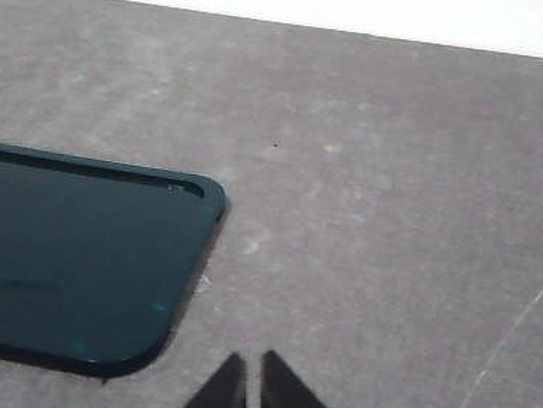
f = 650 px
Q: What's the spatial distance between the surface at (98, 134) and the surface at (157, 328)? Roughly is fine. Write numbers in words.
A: two hundred eight millimetres
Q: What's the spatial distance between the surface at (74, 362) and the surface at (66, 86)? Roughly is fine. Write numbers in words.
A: three hundred five millimetres
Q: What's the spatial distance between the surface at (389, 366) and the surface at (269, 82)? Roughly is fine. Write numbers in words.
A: three hundred thirty-one millimetres
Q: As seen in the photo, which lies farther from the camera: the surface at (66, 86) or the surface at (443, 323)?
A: the surface at (66, 86)
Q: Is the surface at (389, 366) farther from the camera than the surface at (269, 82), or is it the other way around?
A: the surface at (269, 82)
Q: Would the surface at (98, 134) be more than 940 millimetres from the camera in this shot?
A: nope
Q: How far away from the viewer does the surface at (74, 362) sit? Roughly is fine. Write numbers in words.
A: two hundred sixty-seven millimetres
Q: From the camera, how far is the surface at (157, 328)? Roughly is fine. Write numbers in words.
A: two hundred eighty-six millimetres
